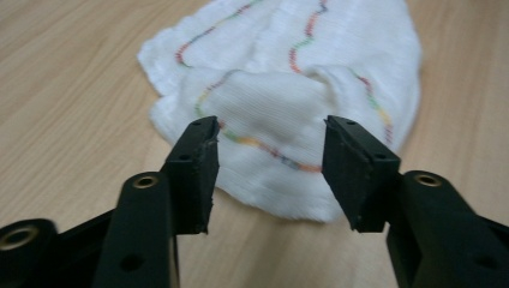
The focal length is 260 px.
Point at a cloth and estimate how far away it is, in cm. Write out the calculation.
Position in the image: (269, 64)
Edges: (151, 111), (415, 111)
Size in pixels = 415 - 151 = 264 px
Physical size: about 16.8 cm
Depth = focal length * physical size / size in pixels = 260 * 16.8 / 264 = 16.5 cm
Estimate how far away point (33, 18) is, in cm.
22.9
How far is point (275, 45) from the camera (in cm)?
19.1
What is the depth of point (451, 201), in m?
0.064
